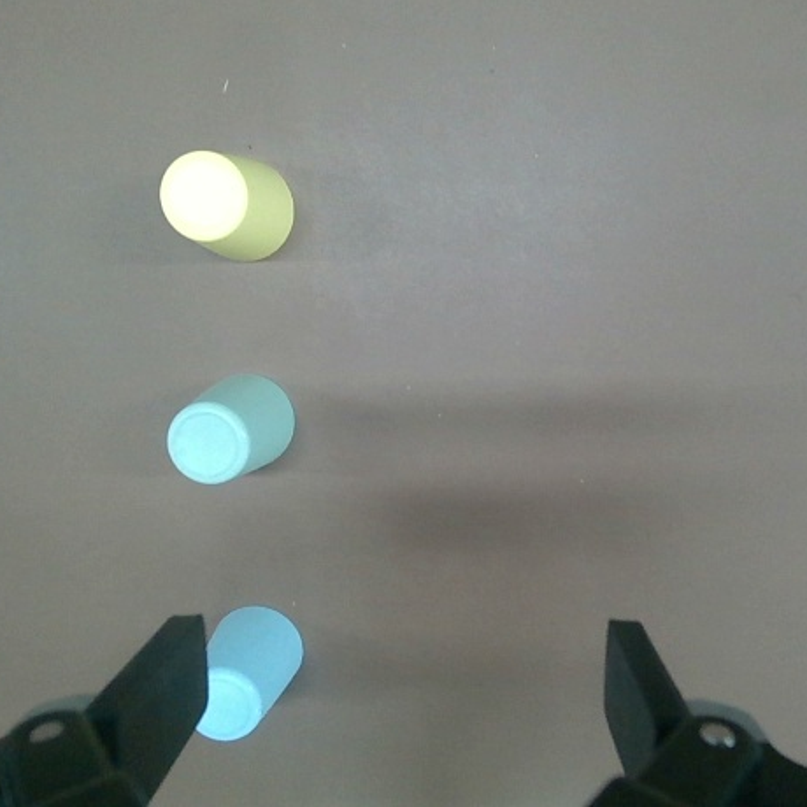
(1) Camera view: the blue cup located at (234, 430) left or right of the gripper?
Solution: left
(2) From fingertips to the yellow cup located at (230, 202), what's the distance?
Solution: ~34 cm
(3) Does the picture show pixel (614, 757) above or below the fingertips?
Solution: below
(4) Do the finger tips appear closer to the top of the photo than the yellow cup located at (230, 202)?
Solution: no
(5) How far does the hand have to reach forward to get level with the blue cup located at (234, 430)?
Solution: ~29 cm
